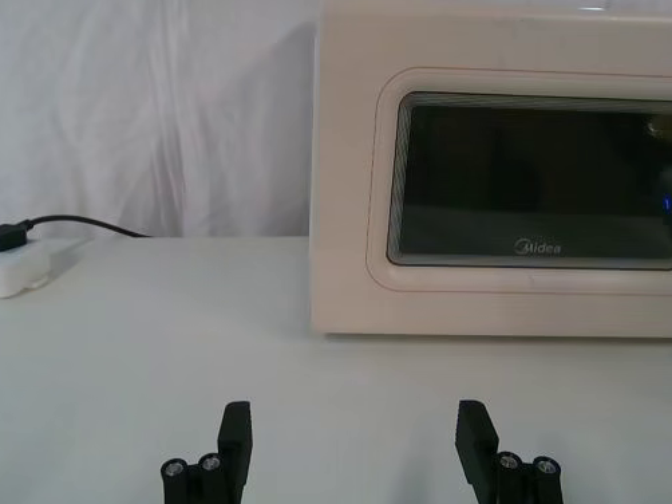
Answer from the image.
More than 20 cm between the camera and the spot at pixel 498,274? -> yes
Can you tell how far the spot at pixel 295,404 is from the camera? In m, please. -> I'd say 0.353 m.
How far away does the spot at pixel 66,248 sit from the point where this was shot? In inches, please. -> It's 22.5 in away.
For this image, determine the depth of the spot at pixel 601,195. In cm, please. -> I'd estimate 38.4 cm.
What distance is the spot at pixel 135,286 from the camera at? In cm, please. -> The camera is 49.8 cm from the spot at pixel 135,286.
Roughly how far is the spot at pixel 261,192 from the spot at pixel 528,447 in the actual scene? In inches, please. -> Straight line: 17.7 in.
